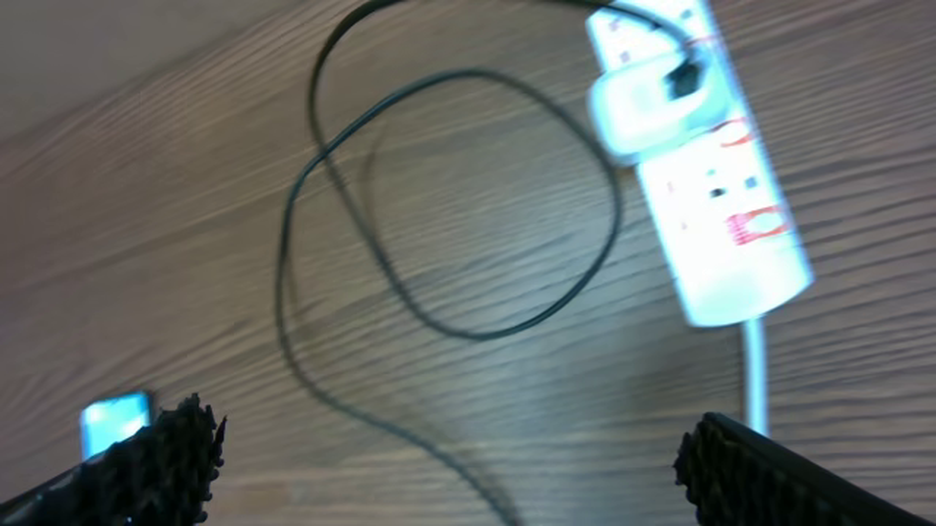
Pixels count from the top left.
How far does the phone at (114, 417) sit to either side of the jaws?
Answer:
Something like 30.5 centimeters to the left.
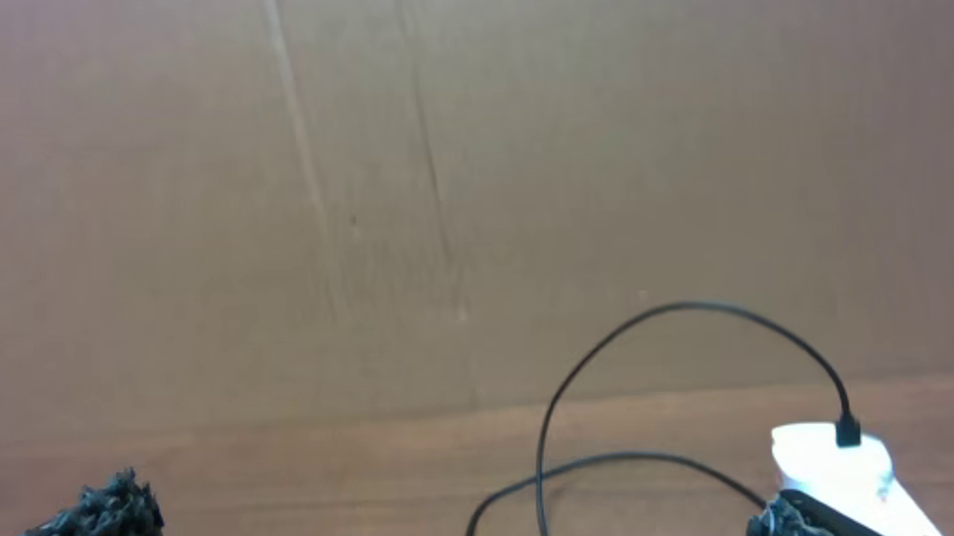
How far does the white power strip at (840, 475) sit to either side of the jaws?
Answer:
Something like 24.2 centimeters to the right.
